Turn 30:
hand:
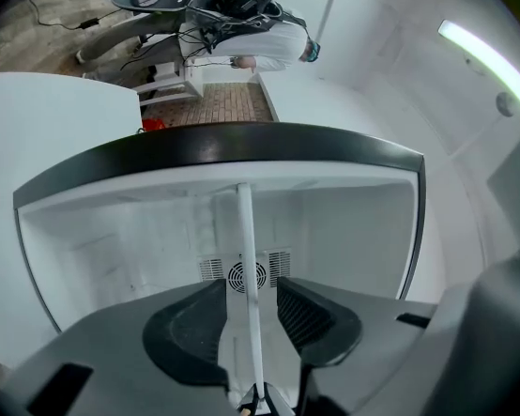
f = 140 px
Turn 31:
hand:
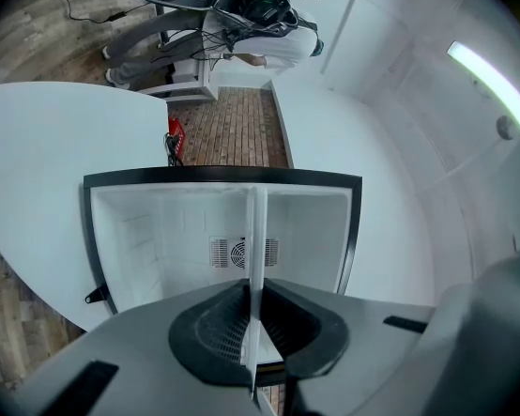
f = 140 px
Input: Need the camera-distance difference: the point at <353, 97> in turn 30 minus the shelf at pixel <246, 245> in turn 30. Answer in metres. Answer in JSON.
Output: {"estimate_m": 1.467}
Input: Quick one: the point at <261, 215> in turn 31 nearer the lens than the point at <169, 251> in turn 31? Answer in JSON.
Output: {"estimate": true}
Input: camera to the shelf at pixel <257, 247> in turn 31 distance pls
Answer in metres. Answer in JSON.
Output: {"estimate_m": 0.095}
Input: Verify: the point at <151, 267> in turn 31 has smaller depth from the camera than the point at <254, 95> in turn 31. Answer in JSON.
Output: {"estimate": true}
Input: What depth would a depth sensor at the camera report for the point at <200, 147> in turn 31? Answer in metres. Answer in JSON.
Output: {"estimate_m": 1.089}
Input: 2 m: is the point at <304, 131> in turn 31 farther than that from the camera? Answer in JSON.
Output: {"estimate": false}
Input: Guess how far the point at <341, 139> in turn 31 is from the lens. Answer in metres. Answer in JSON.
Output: {"estimate_m": 1.243}
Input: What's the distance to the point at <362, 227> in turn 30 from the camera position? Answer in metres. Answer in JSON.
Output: {"estimate_m": 0.146}
